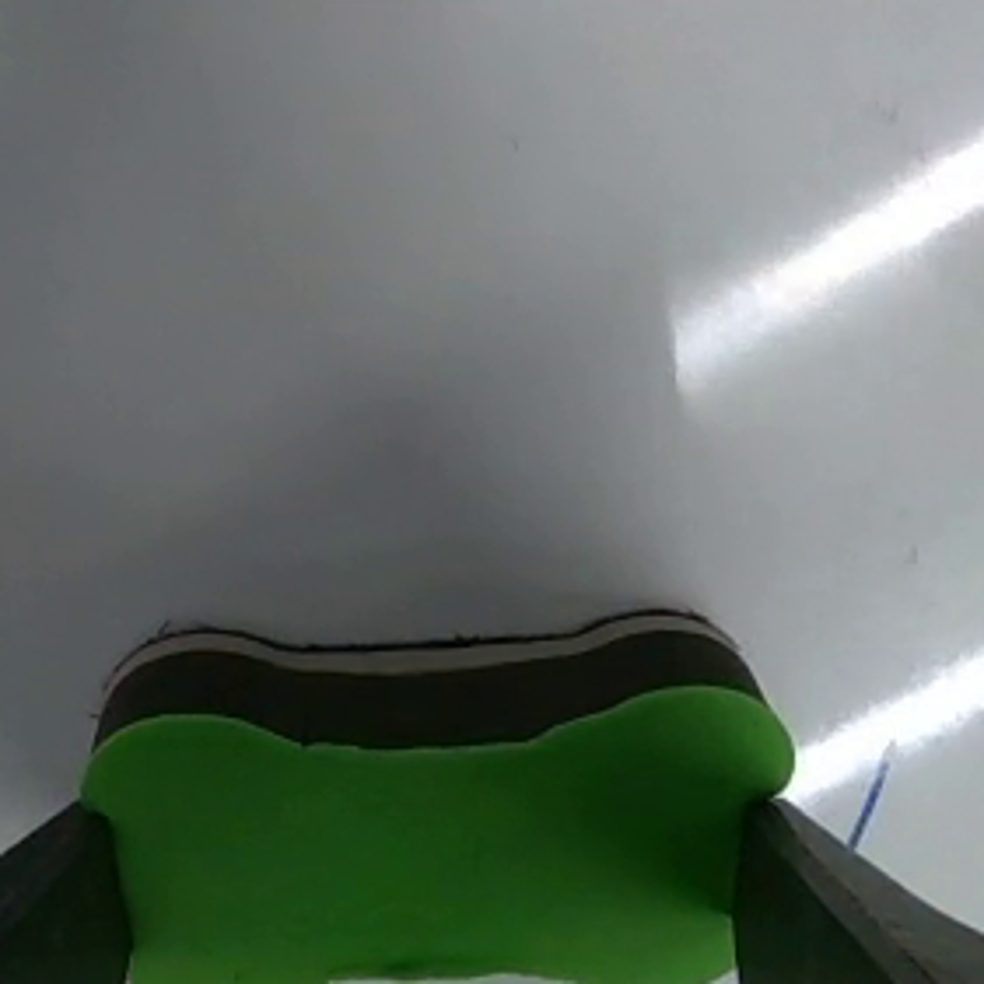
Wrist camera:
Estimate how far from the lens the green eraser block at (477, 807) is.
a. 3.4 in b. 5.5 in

b

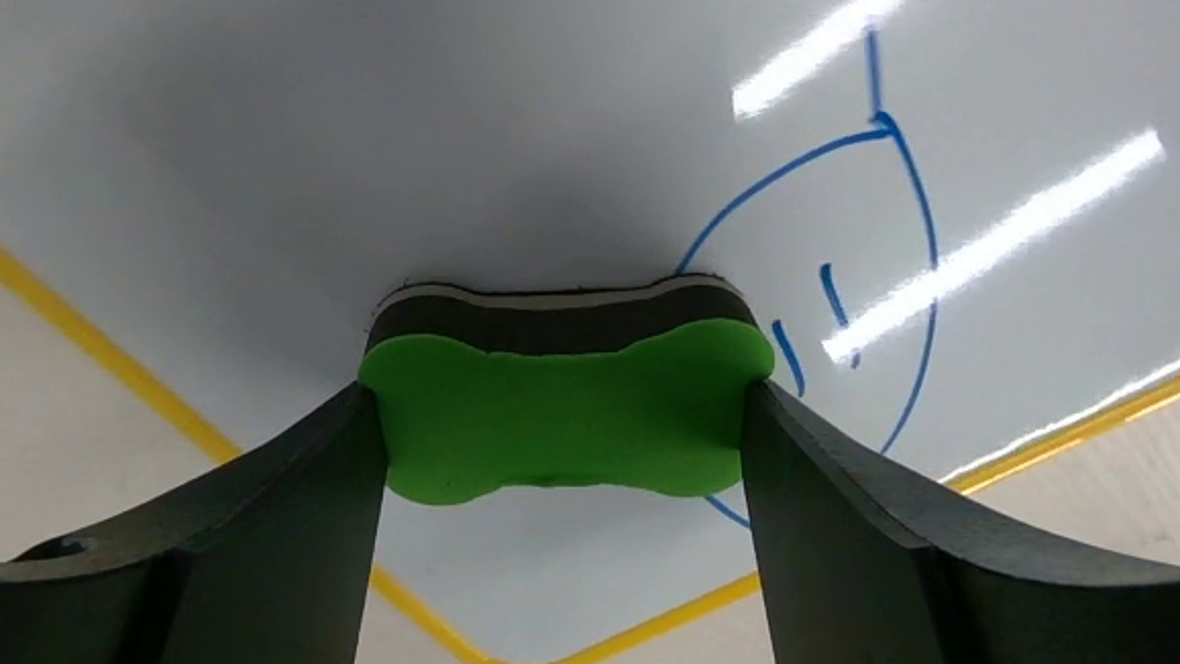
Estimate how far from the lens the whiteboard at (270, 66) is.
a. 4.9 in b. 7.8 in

a

